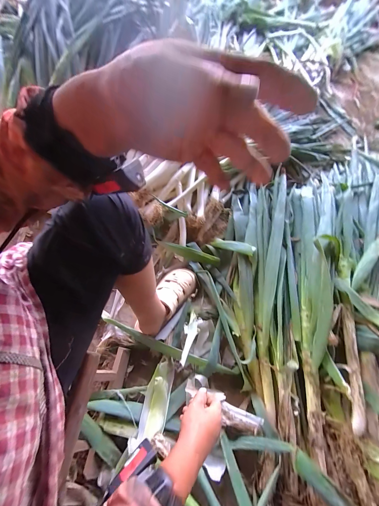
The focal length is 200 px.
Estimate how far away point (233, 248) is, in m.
0.654
